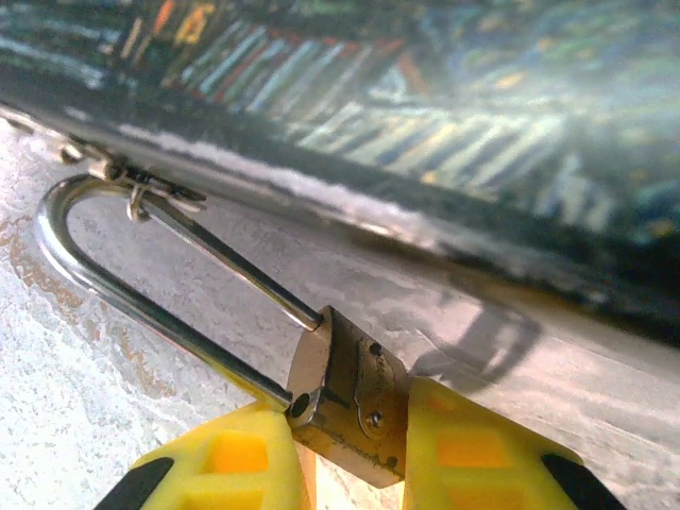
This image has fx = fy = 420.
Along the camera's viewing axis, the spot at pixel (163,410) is 135 mm out.
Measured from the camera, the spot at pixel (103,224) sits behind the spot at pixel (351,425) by 82 mm.
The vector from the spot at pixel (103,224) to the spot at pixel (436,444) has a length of 147 mm.
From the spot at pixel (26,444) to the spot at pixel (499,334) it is 170 mm.
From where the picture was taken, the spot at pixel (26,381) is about 157 mm away.
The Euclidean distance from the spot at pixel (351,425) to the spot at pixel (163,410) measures 86 mm.
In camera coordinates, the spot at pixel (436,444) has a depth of 69 mm.
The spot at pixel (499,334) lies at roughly 107 mm from the camera.
